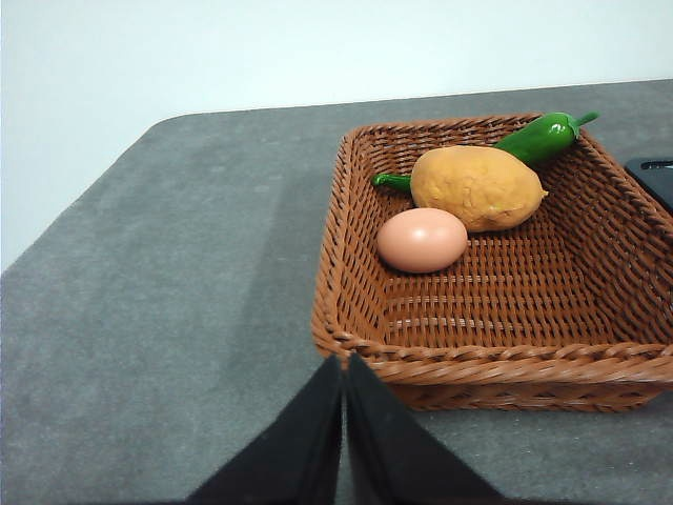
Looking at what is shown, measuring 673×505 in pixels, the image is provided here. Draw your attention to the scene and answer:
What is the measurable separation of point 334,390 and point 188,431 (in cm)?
17.9

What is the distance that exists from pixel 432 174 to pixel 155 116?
531mm

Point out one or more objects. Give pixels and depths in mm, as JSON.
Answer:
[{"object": "orange-yellow fruit", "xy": [478, 188], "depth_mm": 325}, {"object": "green pepper", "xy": [542, 136], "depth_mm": 368}, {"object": "pale pink egg-shaped fruit", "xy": [423, 238], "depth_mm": 305}, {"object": "wicker basket", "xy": [358, 317], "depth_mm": 255}]

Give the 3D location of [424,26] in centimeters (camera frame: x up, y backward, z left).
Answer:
(31.0, -65.6, -10.9)

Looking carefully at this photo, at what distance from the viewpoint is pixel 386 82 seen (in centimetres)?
69.6

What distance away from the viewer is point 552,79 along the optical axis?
27.49 inches

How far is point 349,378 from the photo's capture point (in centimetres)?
11.9

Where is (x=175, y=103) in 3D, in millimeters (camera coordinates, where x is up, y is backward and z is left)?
(220, -707, 249)

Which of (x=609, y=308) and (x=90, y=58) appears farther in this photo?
(x=90, y=58)

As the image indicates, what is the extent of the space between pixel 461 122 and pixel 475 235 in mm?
119

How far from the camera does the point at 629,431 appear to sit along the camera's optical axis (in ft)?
0.76

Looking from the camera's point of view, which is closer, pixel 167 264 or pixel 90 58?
pixel 167 264

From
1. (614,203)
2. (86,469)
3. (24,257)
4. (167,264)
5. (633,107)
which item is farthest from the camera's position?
(633,107)

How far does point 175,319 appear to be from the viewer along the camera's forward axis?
325 millimetres

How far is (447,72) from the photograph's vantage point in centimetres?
69.0

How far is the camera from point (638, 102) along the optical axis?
0.62 meters

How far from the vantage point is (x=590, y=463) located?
218 mm

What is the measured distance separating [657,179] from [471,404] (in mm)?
327
